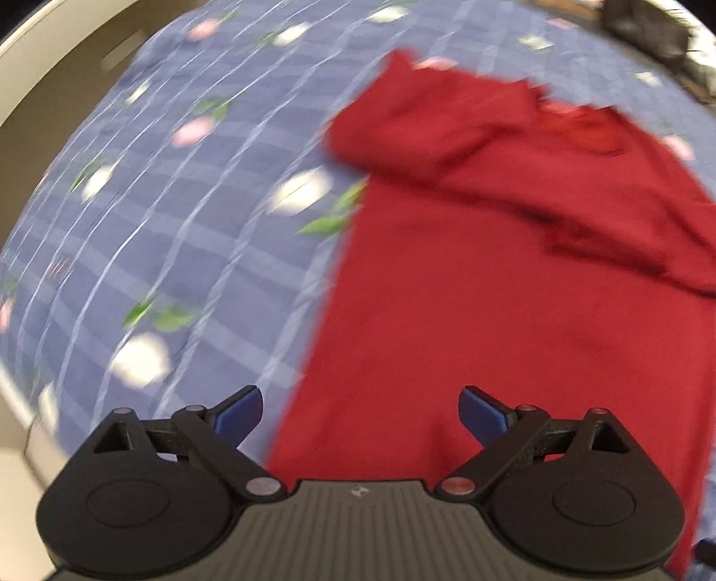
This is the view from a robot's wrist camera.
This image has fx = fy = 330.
Input: Give the range difference of the bedspread located at (156,223) relative to the point at (109,354). (Unit: mm)
Output: 44
Input: In terms of distance to the camera, which is greater: the point at (184,282) or the point at (588,370)?
Output: point at (184,282)
Input: Quick one: depth of the point at (391,213), in mm?
Output: 241
Input: Distance of the point at (509,297) from the lens, in mm?
Output: 218
Input: What's the camera depth reading for the point at (191,433), in mm?
Output: 77
Input: Camera-to-point at (519,137) range, in mm?
Output: 261
